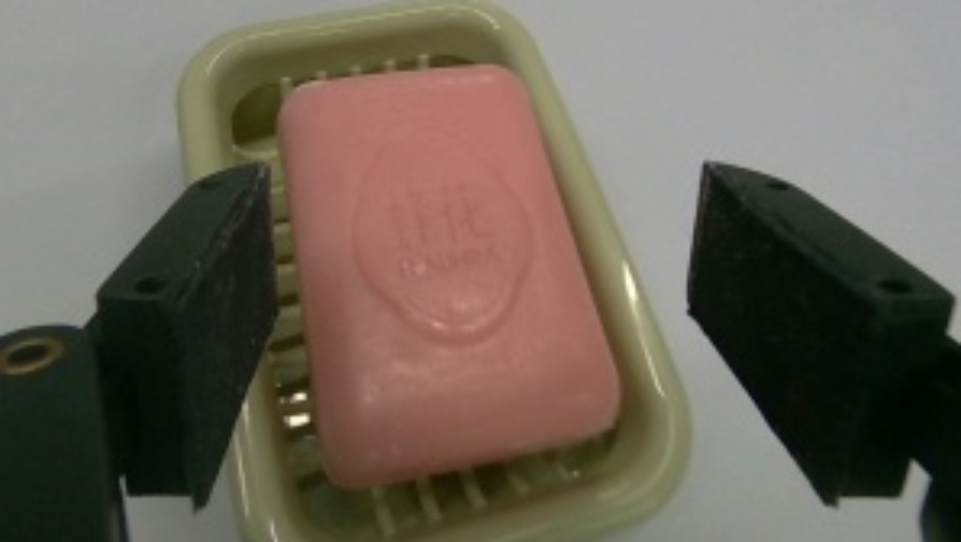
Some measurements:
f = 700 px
the pale green soap dish at <530, 504>–the pink soap bar at <462, 379> distance: 0.027 m.
the pink soap bar at <462, 379> grip opening: 0.052 m.
distance camera to the pink soap bar at <462, 379>: 0.119 m.
the pale green soap dish at <530, 504> depth value: 0.123 m.
